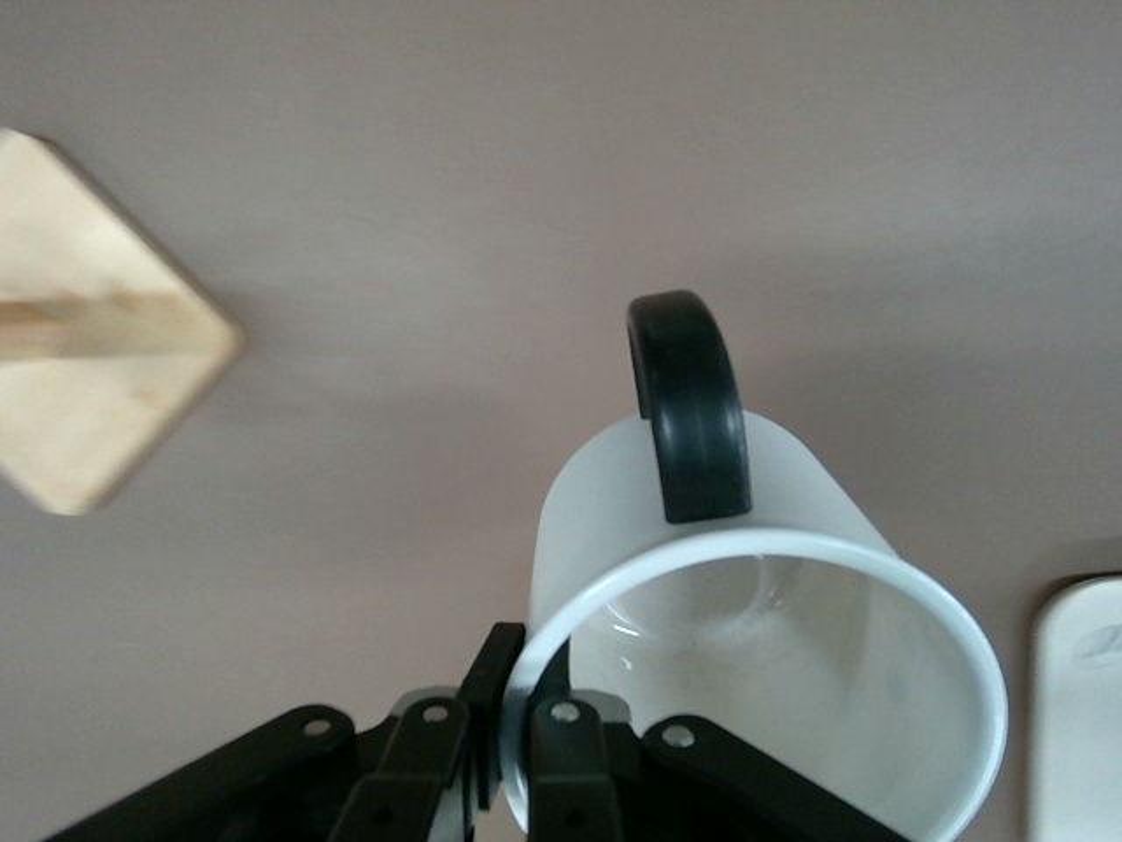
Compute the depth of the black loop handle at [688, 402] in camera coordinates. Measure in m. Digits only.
0.119
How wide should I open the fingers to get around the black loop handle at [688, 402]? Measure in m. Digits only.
0.017
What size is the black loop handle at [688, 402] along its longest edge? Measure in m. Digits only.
0.045
